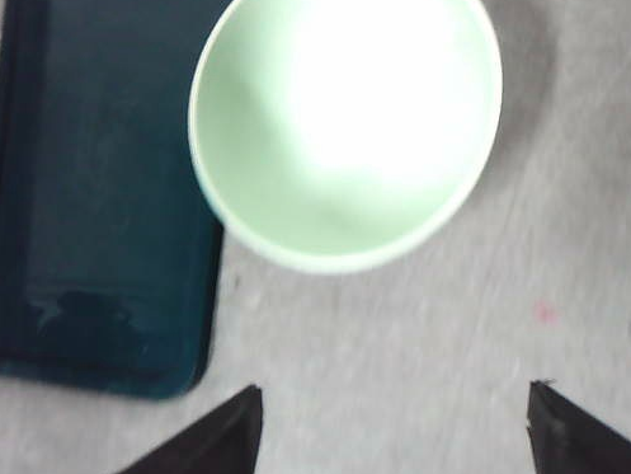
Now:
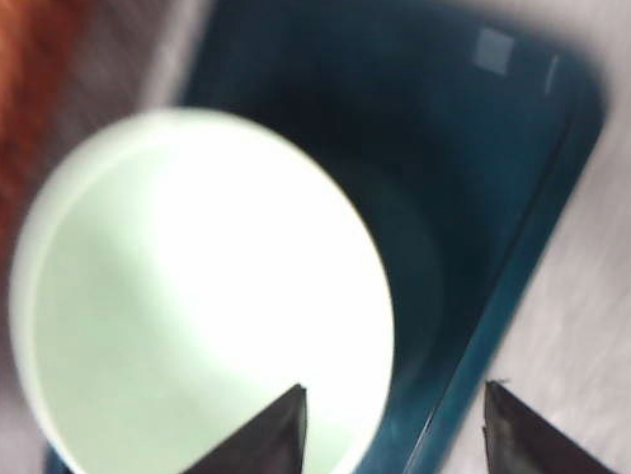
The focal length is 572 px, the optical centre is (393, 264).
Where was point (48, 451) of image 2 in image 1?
out of view
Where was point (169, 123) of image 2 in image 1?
out of view
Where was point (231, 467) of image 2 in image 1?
on the gripper
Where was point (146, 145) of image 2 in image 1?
out of view
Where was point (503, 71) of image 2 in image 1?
out of view
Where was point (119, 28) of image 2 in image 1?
out of view
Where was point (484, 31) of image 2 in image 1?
out of view
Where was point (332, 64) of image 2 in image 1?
out of view
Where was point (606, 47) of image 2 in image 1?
out of view
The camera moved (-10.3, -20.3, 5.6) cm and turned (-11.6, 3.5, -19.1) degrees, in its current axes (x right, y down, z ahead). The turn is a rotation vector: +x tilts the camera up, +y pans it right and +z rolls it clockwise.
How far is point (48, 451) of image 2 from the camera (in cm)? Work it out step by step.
In image 1: out of view, so can't triangulate
Depth by eye ≈ 26.6 cm
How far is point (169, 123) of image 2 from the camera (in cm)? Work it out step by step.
In image 1: out of view, so can't triangulate
Depth by eye ≈ 18.4 cm
